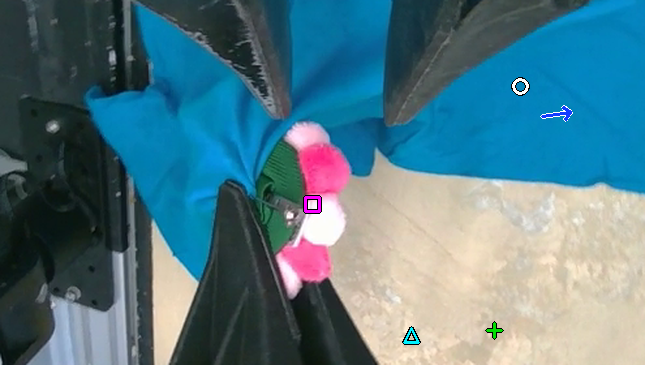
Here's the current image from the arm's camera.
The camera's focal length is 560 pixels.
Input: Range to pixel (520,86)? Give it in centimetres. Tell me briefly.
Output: Approximately 33.8 cm.
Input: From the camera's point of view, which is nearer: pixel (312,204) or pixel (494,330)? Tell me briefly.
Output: I'd say pixel (312,204).
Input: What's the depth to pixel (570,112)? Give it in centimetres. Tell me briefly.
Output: Somewhere near 33.7 cm.
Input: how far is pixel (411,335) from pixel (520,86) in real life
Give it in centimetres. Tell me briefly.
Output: Estimated: 21.6 cm.
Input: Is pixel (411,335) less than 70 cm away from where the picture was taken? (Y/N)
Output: Y
